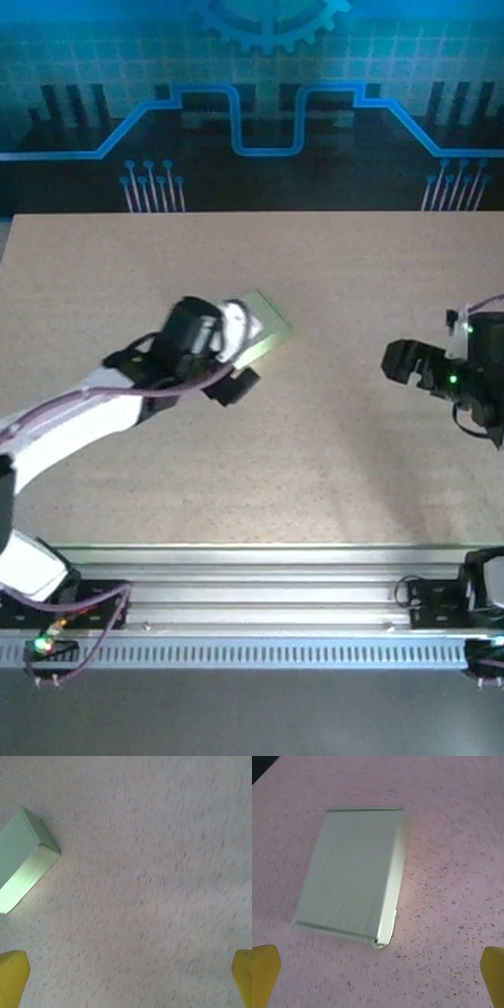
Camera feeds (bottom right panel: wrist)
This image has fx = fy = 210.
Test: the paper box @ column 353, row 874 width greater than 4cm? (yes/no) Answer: Yes
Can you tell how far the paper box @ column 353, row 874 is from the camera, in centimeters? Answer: Its depth is about 21.9cm.
